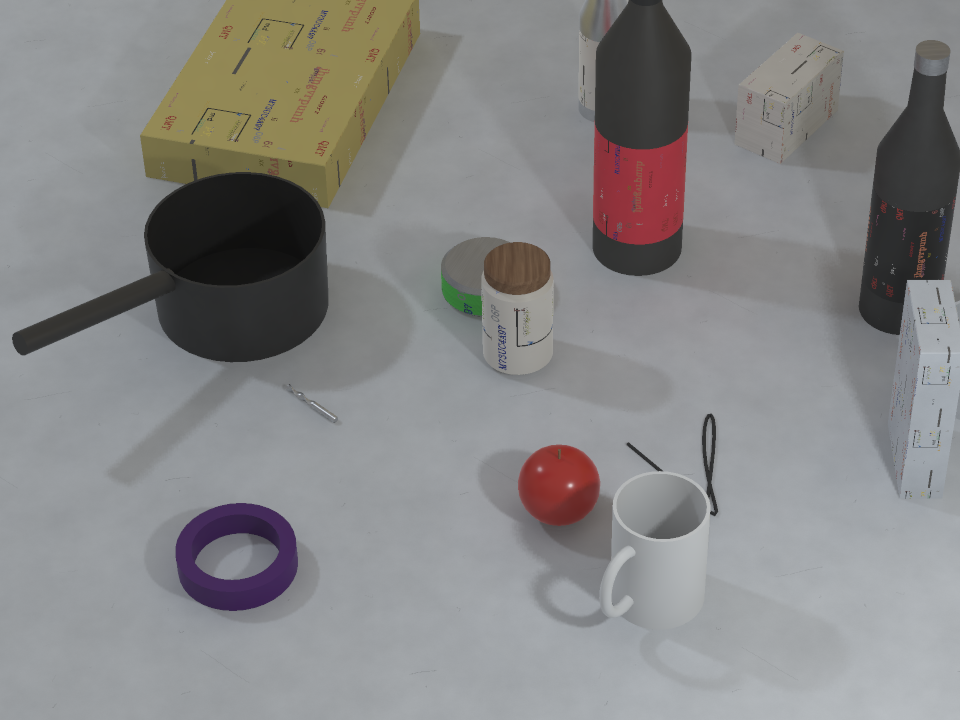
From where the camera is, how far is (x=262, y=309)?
2.23m

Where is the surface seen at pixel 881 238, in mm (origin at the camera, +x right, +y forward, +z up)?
(369, 2224, 112)

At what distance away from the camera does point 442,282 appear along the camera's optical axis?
232.3cm

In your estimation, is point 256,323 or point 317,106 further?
point 317,106

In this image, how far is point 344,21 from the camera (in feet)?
8.48

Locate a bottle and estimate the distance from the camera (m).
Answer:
(911,195), 2.173 m

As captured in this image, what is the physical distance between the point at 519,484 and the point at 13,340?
464 mm

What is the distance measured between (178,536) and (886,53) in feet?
3.26

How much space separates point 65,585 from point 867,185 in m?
0.92

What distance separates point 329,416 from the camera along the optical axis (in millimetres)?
2211

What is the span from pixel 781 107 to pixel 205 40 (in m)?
0.61

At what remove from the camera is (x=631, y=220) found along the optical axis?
2.31 meters

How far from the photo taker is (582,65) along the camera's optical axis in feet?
8.21

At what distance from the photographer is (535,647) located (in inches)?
79.23

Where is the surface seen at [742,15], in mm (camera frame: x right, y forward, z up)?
(290, 2675, 381)

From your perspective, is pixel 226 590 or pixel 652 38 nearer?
pixel 226 590

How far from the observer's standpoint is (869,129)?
2.52 metres

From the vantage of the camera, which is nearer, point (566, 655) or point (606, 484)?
point (566, 655)

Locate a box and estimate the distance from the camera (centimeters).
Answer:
(925,388), 203.9 centimeters
